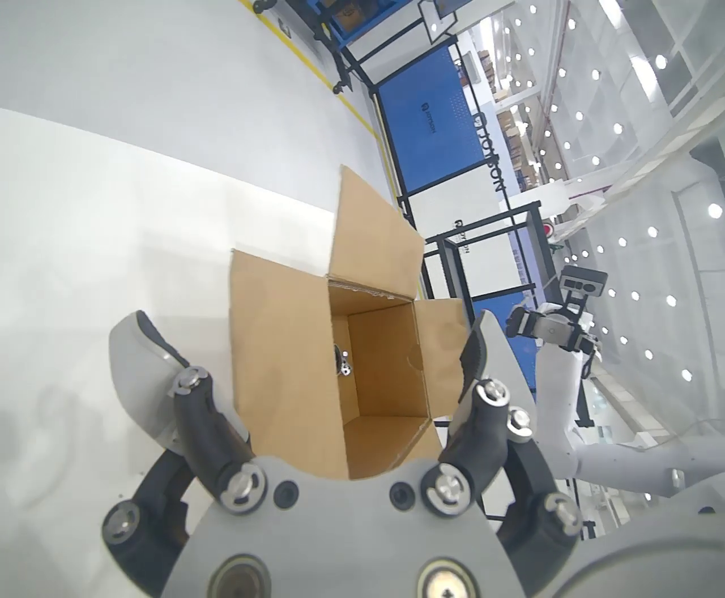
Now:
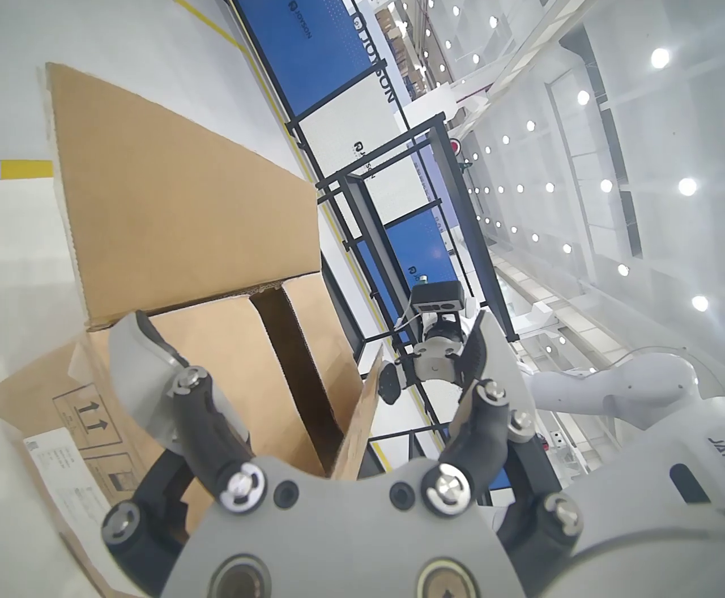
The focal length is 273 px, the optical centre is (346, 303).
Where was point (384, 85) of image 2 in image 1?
[494, 176]
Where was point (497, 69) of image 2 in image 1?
[617, 172]
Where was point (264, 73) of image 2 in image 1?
[391, 156]
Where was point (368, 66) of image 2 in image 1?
[481, 158]
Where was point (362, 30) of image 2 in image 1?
[481, 128]
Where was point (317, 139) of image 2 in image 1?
[421, 213]
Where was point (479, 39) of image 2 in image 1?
[601, 143]
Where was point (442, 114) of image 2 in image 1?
[538, 202]
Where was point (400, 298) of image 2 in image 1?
hidden
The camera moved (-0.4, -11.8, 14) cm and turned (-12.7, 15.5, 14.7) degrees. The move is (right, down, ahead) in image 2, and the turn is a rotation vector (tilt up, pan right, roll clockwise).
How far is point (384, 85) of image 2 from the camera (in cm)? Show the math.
In image 1: (494, 176)
Lens distortion: too large to triangulate
Depth by eye: about 260.9 cm
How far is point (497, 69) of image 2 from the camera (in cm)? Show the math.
In image 1: (617, 172)
Lens distortion: too large to triangulate
Depth by eye: about 378.7 cm
